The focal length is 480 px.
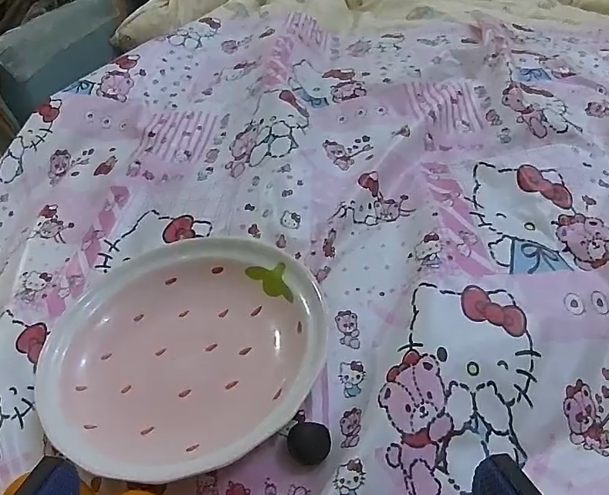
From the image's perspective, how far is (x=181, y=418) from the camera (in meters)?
0.27

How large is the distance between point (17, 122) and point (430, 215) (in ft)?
1.59

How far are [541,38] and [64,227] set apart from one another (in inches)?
29.24

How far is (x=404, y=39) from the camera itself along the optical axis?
2.321ft

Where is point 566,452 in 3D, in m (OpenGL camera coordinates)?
(0.145, -0.104, -0.212)

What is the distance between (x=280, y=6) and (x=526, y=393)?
79.8 cm

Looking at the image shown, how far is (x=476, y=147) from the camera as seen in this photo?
431mm

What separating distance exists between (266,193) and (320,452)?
0.24m

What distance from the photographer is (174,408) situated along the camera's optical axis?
272 millimetres

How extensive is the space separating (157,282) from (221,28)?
554mm

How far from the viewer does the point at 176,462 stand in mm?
231

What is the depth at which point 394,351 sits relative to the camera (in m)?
0.27

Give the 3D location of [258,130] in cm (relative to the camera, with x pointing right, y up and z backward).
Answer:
(-4.7, 12.3, -48.9)

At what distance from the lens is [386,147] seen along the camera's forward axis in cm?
43.1

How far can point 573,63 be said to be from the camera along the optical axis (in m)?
0.54

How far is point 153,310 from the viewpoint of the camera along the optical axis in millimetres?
342

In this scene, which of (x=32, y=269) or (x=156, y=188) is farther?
(x=156, y=188)

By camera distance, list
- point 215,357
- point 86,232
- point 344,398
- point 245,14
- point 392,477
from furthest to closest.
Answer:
1. point 245,14
2. point 86,232
3. point 215,357
4. point 344,398
5. point 392,477

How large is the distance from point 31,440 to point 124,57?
0.54 m

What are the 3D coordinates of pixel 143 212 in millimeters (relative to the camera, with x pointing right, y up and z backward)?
(-152, 36, -435)

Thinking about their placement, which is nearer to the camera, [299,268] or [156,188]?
[299,268]

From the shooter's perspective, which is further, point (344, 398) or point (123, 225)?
point (123, 225)

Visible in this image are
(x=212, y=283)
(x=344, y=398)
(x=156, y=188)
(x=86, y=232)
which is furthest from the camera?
(x=156, y=188)
